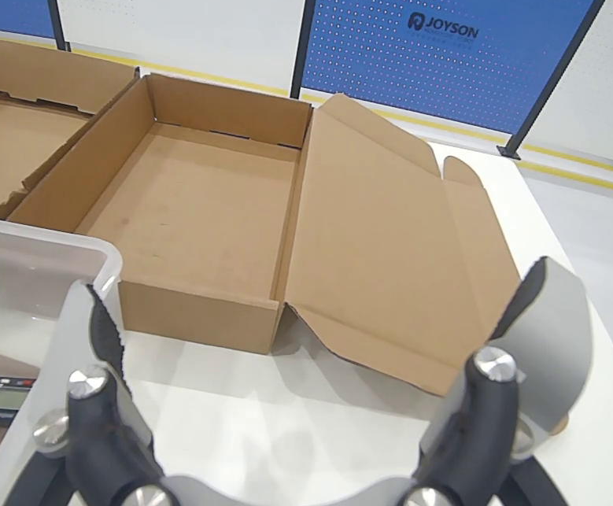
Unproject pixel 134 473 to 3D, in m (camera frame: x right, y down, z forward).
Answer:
(-0.031, 0.039, 0.064)

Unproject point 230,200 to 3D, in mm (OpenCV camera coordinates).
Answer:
(-84, -59, 420)

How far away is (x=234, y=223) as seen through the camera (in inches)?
15.61

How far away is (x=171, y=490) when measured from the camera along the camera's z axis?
5.9cm

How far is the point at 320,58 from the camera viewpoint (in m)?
2.270

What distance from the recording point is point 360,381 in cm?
30.0

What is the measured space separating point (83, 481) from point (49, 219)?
316mm

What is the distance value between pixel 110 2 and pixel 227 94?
234.6cm

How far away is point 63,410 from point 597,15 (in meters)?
2.774

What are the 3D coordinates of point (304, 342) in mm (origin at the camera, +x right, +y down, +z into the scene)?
(-2, 75, 314)

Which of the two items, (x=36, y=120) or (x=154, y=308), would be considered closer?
(x=154, y=308)

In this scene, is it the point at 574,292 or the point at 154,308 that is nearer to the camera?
the point at 574,292

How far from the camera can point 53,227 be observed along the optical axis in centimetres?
32.0

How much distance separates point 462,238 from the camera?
1.448 ft

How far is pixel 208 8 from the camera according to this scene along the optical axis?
212.7 cm

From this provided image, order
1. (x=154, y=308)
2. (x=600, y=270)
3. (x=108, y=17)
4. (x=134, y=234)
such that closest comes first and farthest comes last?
(x=154, y=308), (x=134, y=234), (x=600, y=270), (x=108, y=17)

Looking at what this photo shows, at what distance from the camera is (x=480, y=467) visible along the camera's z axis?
0.067 m

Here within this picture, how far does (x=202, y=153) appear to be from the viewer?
0.473 m

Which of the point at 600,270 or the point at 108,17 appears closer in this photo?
the point at 600,270

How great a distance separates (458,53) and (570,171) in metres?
1.051

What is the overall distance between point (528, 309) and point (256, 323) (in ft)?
0.675

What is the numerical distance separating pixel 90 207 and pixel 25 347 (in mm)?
158

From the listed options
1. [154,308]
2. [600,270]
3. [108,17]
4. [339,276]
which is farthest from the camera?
[108,17]
